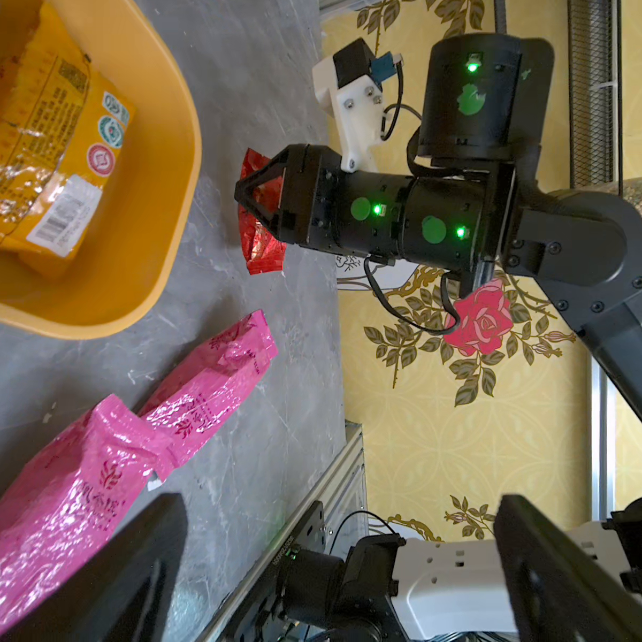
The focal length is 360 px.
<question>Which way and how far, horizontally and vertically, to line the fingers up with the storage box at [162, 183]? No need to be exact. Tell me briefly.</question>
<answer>About 10 centimeters left and 5 centimeters up.</answer>
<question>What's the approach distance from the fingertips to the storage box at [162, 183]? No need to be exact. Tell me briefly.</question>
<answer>17 centimeters from the fingertips.</answer>
